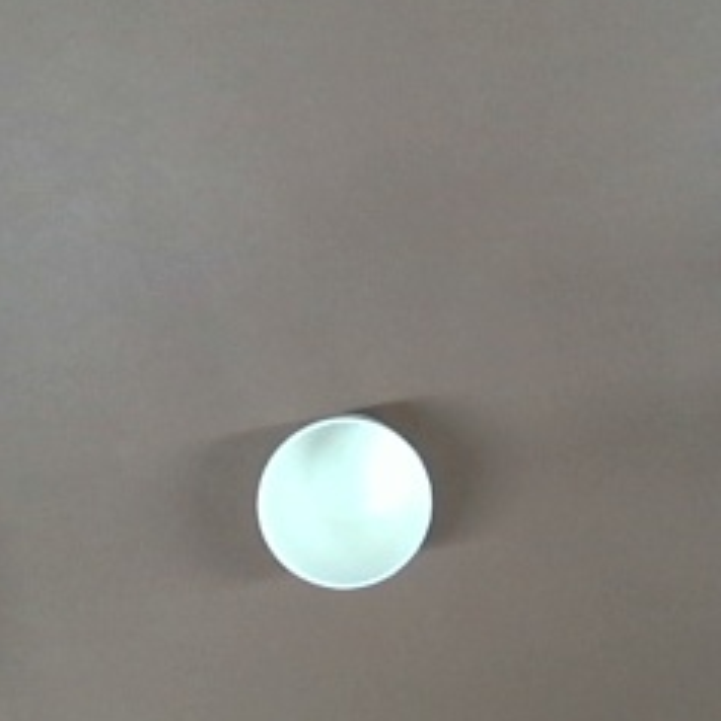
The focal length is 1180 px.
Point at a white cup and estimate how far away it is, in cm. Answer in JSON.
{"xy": [345, 500], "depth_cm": 59.1}
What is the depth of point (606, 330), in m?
0.592
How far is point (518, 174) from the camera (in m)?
0.586
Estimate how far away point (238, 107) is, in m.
0.586
